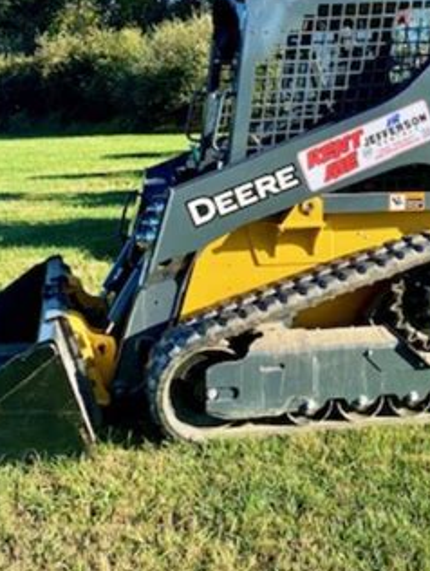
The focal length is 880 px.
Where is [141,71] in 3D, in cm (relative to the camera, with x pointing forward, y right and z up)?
(3438, -288, 844)

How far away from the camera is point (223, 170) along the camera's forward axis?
12.3 ft

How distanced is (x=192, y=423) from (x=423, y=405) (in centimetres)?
106

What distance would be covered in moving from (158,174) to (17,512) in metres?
2.30

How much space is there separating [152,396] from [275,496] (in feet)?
2.22

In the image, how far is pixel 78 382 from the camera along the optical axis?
3774mm

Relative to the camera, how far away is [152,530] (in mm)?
3353

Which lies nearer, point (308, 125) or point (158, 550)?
point (158, 550)

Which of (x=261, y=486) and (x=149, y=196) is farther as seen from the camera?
(x=149, y=196)

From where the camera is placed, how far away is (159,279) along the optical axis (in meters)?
3.96

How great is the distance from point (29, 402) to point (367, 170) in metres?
1.73

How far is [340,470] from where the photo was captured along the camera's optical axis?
3632 mm

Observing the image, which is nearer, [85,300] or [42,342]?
[42,342]

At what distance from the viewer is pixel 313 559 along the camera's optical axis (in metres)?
3.08

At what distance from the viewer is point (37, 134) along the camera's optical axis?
36496 mm

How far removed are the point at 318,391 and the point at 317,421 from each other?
0.21 m

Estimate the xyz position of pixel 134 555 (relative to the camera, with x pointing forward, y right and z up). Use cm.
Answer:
(320, -28, -95)

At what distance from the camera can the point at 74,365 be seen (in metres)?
3.78

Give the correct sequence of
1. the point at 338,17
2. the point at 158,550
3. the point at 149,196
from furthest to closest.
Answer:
the point at 149,196 → the point at 338,17 → the point at 158,550

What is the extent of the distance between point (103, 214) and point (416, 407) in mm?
7395

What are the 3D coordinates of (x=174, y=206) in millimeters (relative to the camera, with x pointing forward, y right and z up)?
(3758, -173, 337)

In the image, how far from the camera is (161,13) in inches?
1947

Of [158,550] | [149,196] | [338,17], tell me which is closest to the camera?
[158,550]
